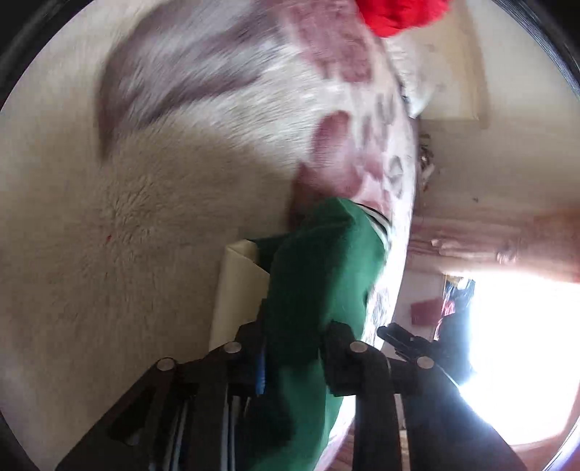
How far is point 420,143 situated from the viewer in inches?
49.25

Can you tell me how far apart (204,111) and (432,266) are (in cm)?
157.5

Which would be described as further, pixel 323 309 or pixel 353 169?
pixel 353 169

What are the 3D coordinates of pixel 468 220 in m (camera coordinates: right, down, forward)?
(1.312, -0.192, 1.249)

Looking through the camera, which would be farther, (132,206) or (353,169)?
(353,169)

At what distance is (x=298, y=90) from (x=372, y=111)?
0.970ft

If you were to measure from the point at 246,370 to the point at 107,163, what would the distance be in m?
0.108

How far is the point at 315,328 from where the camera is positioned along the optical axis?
0.101 m

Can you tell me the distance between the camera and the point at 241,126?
135 mm

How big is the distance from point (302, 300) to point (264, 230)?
0.240ft

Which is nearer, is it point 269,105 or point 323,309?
point 323,309

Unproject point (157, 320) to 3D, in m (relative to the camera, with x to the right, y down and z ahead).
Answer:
(-0.072, 0.040, 0.101)

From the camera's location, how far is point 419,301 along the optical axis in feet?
4.278

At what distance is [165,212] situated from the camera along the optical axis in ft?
0.335

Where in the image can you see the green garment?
[319, 275]

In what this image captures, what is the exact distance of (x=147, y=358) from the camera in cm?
9.4

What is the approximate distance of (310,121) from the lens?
202 mm

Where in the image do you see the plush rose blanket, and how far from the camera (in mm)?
(144, 217), 93 mm

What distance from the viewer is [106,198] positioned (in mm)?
75
